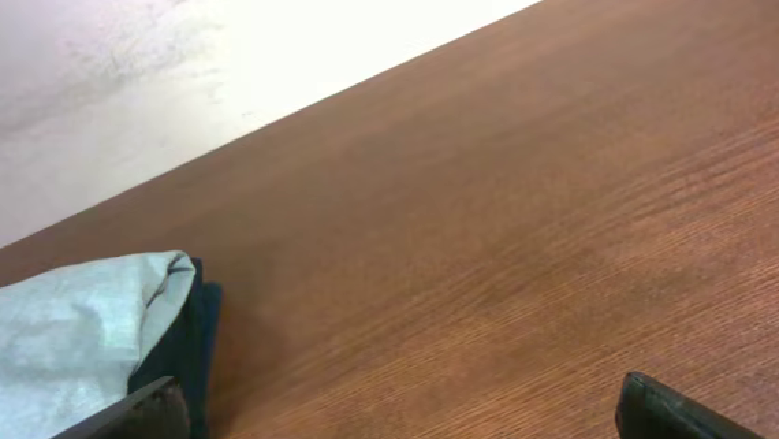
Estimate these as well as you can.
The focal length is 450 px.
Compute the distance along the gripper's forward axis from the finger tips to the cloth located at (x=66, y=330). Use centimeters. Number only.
12.2
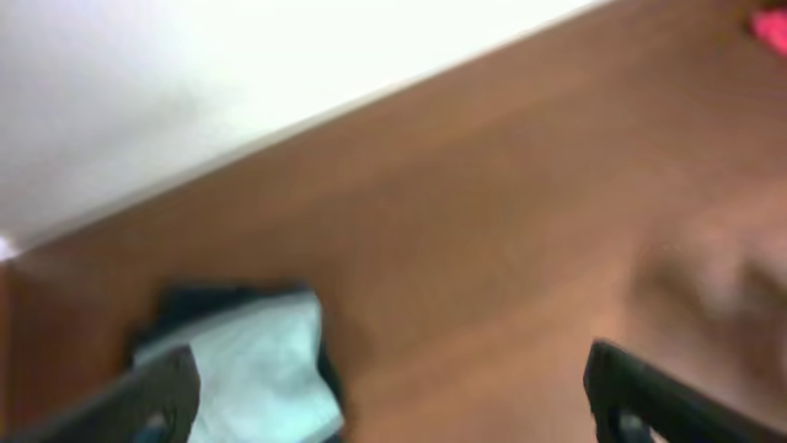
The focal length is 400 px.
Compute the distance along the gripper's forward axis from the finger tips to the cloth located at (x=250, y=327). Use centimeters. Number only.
28.4
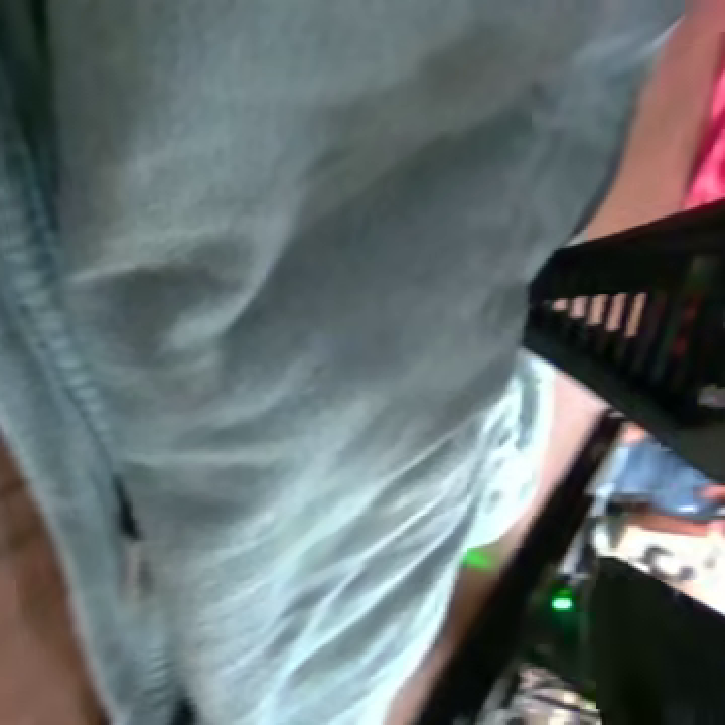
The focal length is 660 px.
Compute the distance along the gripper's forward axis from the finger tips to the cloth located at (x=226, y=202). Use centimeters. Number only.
1.8
